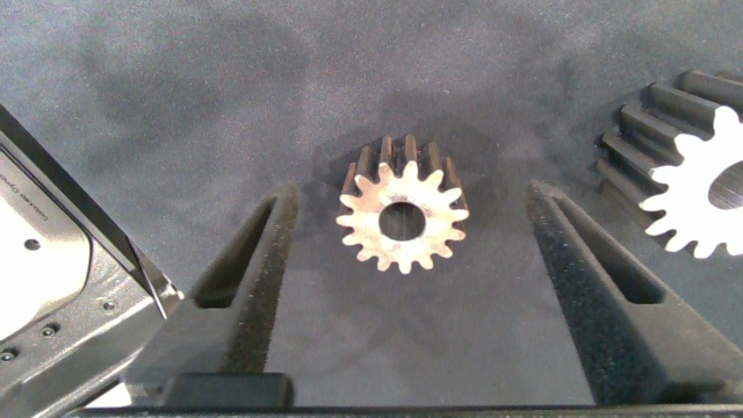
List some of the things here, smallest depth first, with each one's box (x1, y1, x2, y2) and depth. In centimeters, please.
- metal gear: [640, 107, 743, 258], 10.5 cm
- metal gear: [337, 135, 469, 274], 12.5 cm
- silver metal device: [0, 152, 91, 340], 22.0 cm

